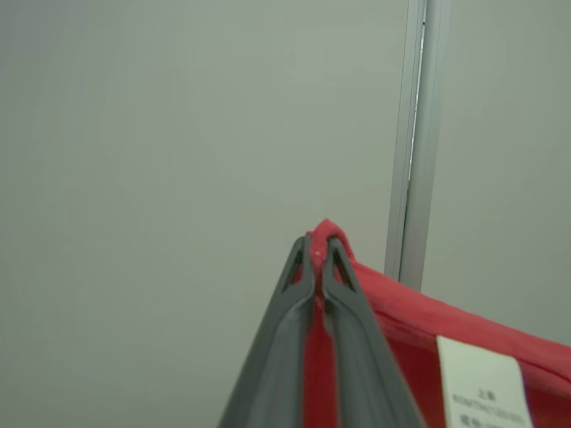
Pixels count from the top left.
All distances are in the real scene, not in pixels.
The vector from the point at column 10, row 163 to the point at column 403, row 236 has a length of 59.4 centimetres.
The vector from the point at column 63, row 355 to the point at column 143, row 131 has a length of 35.8 centimetres.
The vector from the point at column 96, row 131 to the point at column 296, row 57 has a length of 30.3 centimetres.
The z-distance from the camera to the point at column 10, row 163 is 44.5 centimetres.
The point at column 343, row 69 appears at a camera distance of 47.2 centimetres.
